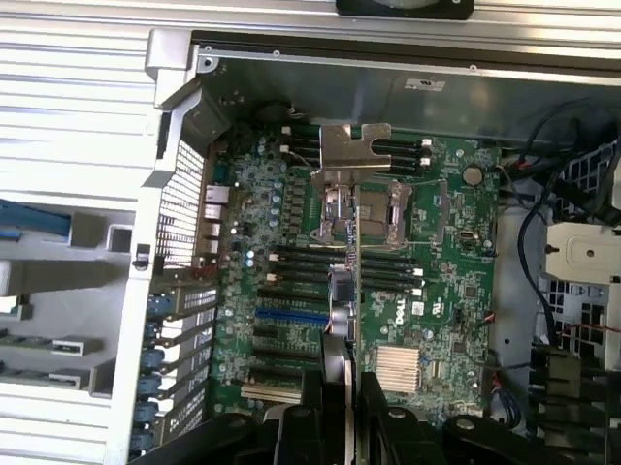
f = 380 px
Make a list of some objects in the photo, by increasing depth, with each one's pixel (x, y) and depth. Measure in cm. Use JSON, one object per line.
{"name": "blue plastic part", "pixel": [140, 440], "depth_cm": 27.8}
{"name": "blue plastic part", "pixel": [147, 385], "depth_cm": 28.1}
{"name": "blue plastic part", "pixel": [145, 412], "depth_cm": 28.1}
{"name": "blue plastic part", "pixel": [150, 358], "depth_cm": 28.1}
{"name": "blue plastic part", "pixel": [151, 328], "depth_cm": 28.5}
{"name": "blue plastic part", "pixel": [157, 305], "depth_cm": 28.5}
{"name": "black cable", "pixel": [578, 103], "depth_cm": 29.2}
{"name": "black cable", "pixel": [606, 183], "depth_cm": 31.2}
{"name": "black cable", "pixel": [552, 336], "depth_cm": 36.3}
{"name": "black cable", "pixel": [510, 416], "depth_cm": 37.1}
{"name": "black cable", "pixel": [511, 399], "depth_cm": 37.5}
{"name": "blue plastic part", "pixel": [61, 219], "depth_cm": 39.4}
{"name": "green motherboard", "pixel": [428, 222], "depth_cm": 39.7}
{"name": "blue plastic part", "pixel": [293, 316], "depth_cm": 39.9}

